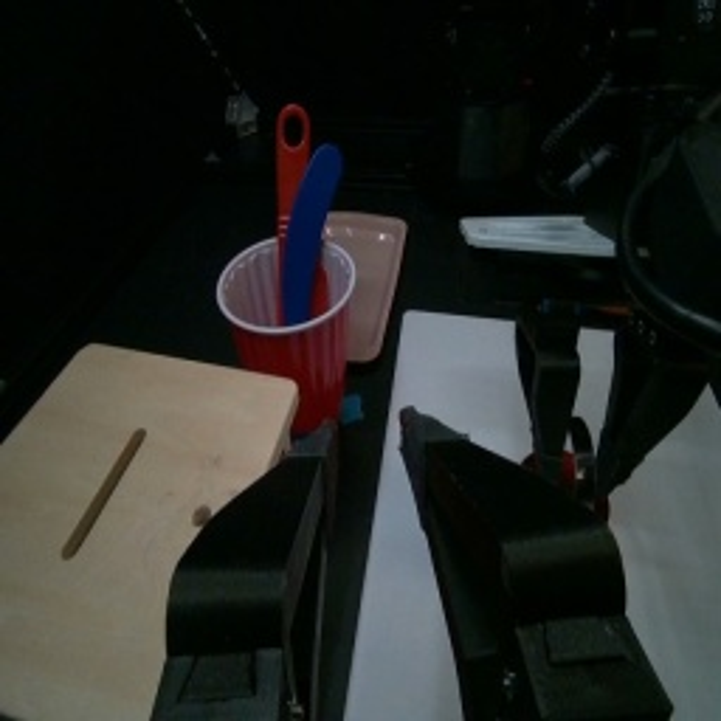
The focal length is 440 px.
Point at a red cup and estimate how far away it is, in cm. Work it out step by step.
Pixel: (314, 353)
Opposite edges: (235, 334), (348, 339)
Span in pixels = √((348 − 235)² + (339 − 334)²) = 113 px
Real span ≈ 7.5 cm
Distance from the camera = focal length × real span ÷ span in pixels = 440 × 7.5 ÷ 113 = 29.2 cm
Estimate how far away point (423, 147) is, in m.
0.632
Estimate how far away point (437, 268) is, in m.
0.497
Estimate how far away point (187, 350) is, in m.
0.441
